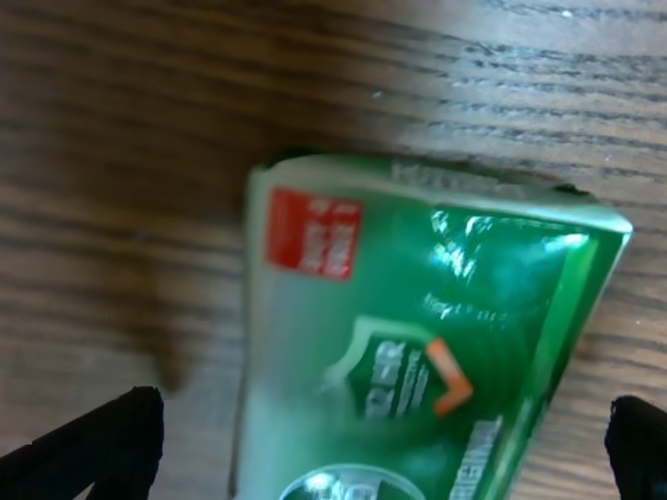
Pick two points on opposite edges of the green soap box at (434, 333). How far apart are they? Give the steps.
True size ≈ 5.0 cm
Edge pixels: (250, 324), (576, 340)
Apparent size = √((576 - 250)² + (340 - 324)²) = 326 px
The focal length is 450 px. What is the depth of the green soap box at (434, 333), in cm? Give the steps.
Depth = focal length · true size / apparent size = 450 · 5.0 / 326 = 6.9 cm
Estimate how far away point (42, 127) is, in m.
0.077
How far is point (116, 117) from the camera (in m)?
0.077
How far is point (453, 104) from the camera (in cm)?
7.9
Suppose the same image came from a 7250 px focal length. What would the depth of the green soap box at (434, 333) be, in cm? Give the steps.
Depth = focal length · true size / apparent size = 7250 · 5.0 / 326 = 111.2 cm
